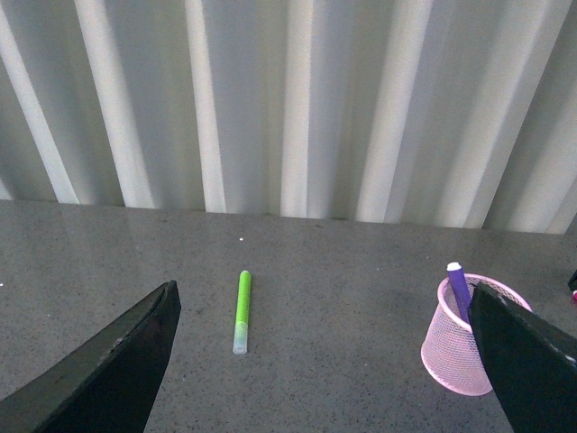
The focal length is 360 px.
For the fingers to line up with the purple pen @ (460, 286), the hand should shift 0.172 m to the right.
In the pointing direction, the distance still to close between the jaws and the purple pen @ (460, 286) is 0.214 m.
